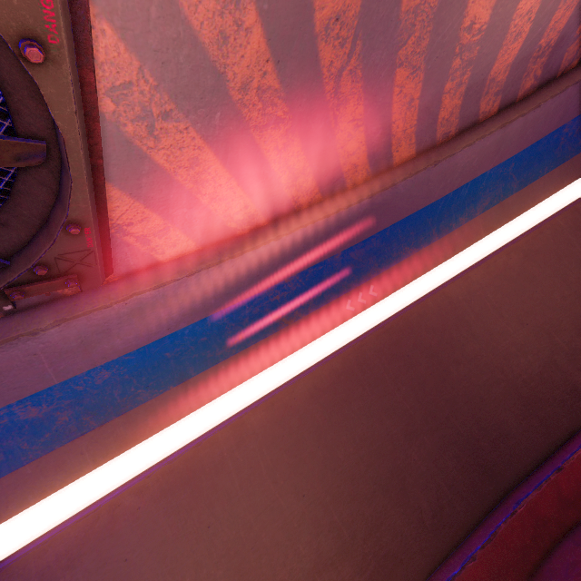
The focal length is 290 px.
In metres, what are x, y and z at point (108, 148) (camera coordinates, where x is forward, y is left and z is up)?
(4.32, 2.71, 2.11)

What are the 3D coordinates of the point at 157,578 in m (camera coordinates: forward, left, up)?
(6.73, 3.08, -6.67)

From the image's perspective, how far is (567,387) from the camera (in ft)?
33.5

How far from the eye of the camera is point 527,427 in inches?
384

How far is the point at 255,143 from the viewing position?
18.8 feet

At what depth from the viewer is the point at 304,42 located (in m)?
4.60

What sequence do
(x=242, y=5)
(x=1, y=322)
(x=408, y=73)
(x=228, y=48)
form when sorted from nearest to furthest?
(x=242, y=5) < (x=228, y=48) < (x=1, y=322) < (x=408, y=73)

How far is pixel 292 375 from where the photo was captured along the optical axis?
988 cm

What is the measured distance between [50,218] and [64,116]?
1703mm

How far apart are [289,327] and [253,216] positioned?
380 centimetres

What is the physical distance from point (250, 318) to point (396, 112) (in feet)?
22.2

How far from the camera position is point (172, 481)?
758cm

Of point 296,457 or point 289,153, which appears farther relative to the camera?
point 296,457

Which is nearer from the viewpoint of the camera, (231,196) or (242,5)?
(242,5)

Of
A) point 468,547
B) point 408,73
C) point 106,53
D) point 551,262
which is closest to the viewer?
point 106,53

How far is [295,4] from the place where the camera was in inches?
159

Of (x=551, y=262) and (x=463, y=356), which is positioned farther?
(x=551, y=262)

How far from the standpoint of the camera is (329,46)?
489 cm

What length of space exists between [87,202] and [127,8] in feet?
7.12

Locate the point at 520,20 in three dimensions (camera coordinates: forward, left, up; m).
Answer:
(6.96, -5.52, 6.48)

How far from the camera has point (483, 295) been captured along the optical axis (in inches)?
441

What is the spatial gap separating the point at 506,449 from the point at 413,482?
3.42 meters

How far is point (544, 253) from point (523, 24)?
8.09m
